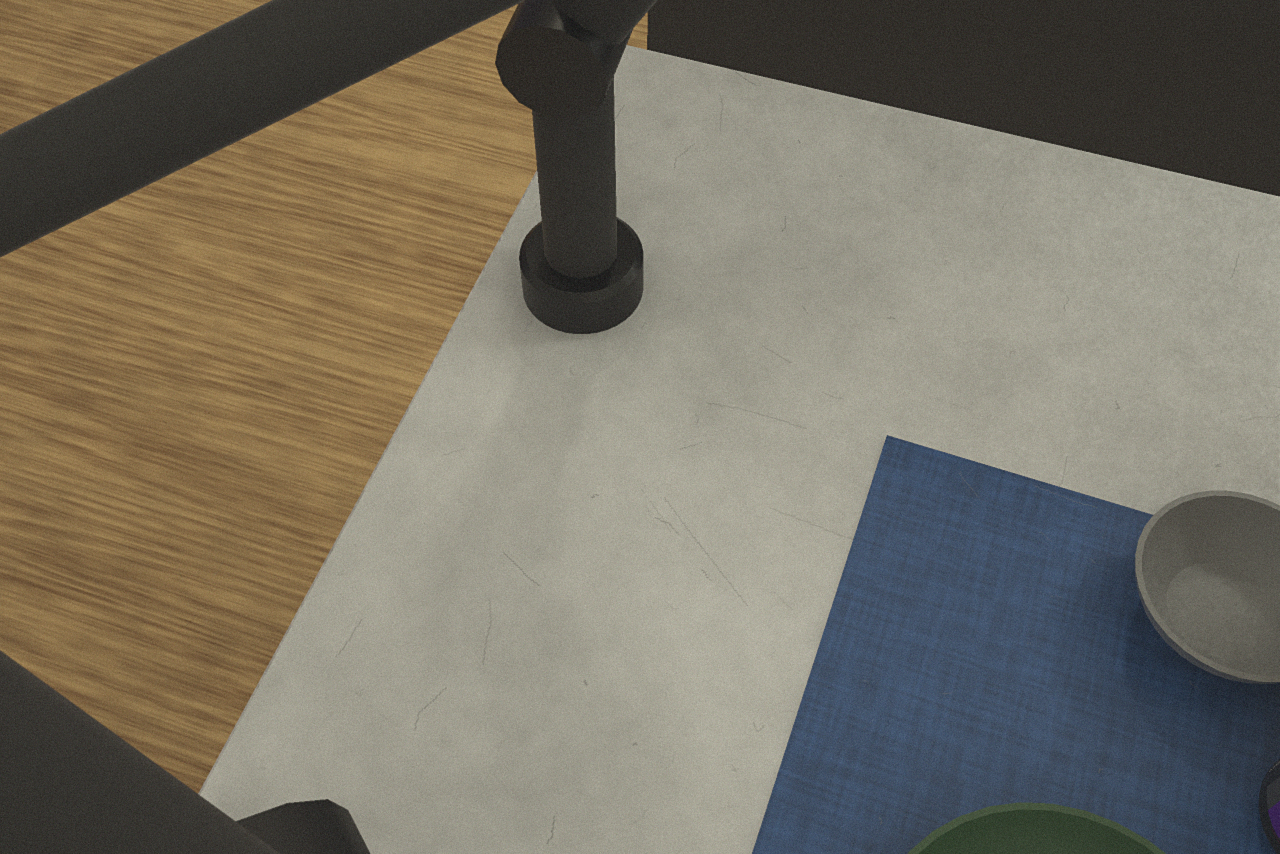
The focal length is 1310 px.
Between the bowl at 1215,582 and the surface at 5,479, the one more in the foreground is the bowl at 1215,582.
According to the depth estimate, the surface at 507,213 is 171 cm from the camera.
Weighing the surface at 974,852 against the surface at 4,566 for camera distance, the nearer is the surface at 974,852.
